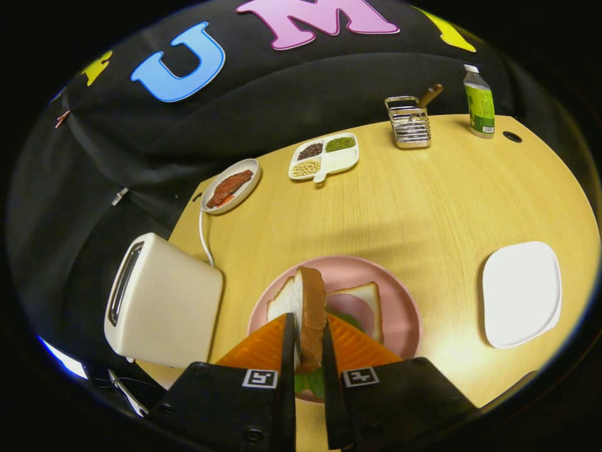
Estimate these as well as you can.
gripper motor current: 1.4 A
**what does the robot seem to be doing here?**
making a sandwich

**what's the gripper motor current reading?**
1.4 A

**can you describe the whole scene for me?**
a light wooden table is set up with food and kitchen things, including a toaster, a pink plate, a few white dishes and a bottle with a green label. a gripper with orange fingers is working over the pink plate. behind the table there's a black cloth with big colorful letters on it.

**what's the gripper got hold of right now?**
a slice of bread

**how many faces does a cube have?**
a cube has six faces.

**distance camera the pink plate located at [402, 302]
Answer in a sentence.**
Seen from the camera, the pink plate located at [402, 302] lies at a depth of 17.8 cm.

